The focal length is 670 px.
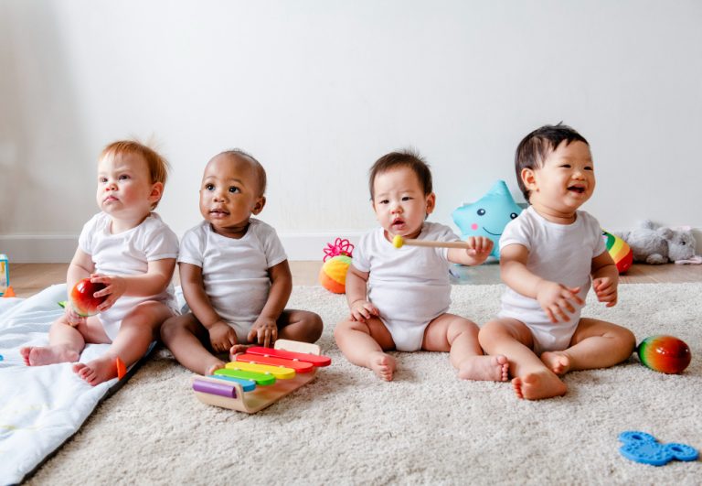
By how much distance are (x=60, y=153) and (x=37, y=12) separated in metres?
0.53

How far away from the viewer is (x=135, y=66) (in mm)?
2539

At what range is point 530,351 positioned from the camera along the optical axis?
1233 millimetres

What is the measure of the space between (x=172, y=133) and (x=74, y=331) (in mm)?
1267

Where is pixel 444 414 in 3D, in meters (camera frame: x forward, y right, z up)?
(1.08, 0.15, -0.28)

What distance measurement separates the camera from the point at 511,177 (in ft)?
8.23

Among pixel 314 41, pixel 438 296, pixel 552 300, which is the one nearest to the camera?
pixel 552 300

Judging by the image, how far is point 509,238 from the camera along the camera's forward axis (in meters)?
1.31

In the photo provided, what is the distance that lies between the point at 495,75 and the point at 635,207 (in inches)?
28.2

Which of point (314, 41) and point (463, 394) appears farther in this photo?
point (314, 41)

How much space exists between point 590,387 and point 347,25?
171 cm

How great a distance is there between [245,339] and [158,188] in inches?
15.5

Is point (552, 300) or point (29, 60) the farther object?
point (29, 60)

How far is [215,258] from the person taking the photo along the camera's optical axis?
1.45m

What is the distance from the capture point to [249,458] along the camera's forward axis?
0.95 meters

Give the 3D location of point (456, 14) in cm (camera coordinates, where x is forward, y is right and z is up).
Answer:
(242, 38, 82)

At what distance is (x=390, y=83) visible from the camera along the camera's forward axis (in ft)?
8.11

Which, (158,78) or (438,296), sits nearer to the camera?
(438,296)

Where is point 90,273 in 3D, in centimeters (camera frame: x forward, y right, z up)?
(153, -59, -7)

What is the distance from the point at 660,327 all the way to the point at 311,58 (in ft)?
5.06

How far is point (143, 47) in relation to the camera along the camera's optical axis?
2.52 meters

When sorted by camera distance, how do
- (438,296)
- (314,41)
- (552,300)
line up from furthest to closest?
(314,41) → (438,296) → (552,300)

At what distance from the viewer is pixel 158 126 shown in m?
2.56
